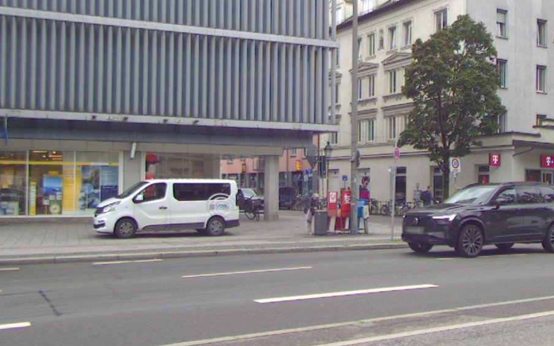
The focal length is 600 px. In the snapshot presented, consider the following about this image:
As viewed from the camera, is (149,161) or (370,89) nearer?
(149,161)

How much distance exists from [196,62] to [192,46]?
2.81ft

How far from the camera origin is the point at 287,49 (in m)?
28.8

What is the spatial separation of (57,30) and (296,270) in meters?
19.4

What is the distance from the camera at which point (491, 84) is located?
113 ft

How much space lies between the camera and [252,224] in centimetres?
2473

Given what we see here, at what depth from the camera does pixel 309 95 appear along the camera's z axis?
29.1m

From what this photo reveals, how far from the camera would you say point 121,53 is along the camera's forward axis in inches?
1065

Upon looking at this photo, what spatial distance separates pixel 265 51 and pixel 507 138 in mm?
16234

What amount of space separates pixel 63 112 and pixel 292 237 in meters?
12.3

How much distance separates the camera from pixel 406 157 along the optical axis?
43432mm

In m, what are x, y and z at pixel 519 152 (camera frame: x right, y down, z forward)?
(14.63, -1.18, 35.84)

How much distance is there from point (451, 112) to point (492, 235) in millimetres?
19577

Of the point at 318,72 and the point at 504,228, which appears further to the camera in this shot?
the point at 318,72

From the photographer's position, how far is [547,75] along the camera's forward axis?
4269 centimetres

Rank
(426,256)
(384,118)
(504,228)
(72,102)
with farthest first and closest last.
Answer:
(384,118)
(72,102)
(504,228)
(426,256)

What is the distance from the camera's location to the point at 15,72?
25.7m

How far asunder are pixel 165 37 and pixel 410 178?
22126mm

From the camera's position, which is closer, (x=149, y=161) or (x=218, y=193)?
(x=218, y=193)

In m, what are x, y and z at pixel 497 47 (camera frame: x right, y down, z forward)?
(14.92, -8.15, 40.25)

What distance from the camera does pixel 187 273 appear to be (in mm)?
10852

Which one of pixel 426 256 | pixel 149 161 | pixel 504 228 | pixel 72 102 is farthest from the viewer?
pixel 149 161

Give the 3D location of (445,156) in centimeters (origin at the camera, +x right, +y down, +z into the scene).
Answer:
(943, -89, 3339)
